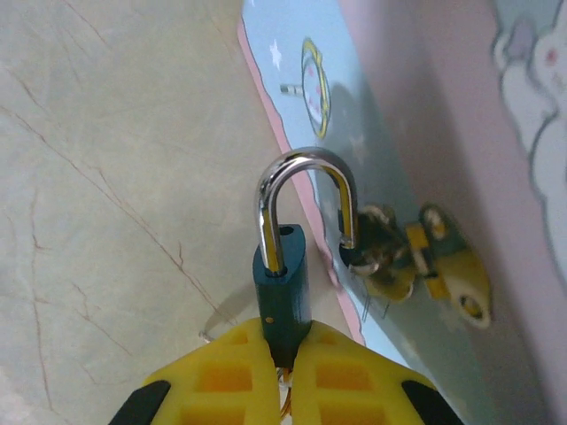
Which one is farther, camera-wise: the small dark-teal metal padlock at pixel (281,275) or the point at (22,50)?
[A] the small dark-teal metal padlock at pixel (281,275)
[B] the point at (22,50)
[B]
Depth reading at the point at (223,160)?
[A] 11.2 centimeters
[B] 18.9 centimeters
[A]
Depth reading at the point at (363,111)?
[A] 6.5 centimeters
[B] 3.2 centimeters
[A]
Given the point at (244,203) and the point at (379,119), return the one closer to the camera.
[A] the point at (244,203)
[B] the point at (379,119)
[B]
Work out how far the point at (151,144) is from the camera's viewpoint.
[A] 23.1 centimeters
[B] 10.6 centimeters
[B]
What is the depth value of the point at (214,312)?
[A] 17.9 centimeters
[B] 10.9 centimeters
[B]
